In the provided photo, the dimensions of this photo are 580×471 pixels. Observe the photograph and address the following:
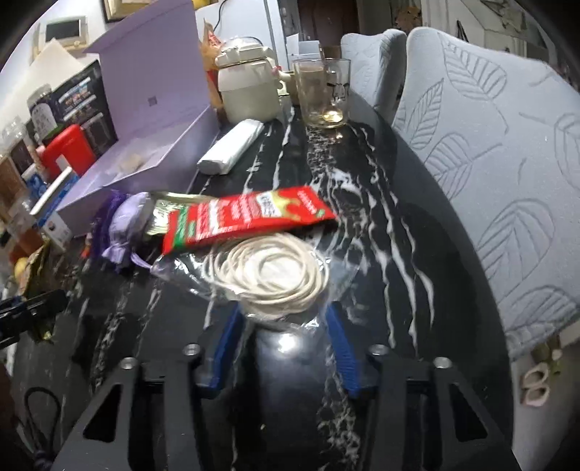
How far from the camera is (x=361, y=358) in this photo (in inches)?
2.84

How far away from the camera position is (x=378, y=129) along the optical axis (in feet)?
0.95

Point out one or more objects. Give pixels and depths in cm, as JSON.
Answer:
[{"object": "long red-green packet", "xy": [247, 217], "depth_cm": 16.2}, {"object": "lavender pouch", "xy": [127, 225], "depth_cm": 15.7}, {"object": "cream pot", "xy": [250, 87], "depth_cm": 27.6}]

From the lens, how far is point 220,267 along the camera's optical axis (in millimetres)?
151

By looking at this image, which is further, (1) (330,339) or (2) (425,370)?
(1) (330,339)

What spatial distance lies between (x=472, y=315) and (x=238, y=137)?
0.32 m

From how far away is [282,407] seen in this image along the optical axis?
97mm

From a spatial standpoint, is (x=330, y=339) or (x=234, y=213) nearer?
(x=330, y=339)

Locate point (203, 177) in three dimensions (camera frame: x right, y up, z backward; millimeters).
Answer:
(-100, 85, -251)

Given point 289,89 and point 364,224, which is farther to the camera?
point 289,89

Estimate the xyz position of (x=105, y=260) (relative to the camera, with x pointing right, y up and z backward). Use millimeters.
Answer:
(-199, -15, -188)

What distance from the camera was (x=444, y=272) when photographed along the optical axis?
0.13 m

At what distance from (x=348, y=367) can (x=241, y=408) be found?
7.0 cm

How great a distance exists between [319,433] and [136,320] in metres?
0.15

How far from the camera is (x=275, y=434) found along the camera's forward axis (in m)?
0.09

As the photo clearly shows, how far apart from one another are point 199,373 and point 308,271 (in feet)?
0.31

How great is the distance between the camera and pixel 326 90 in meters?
0.25

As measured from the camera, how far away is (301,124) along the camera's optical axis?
32.0 cm
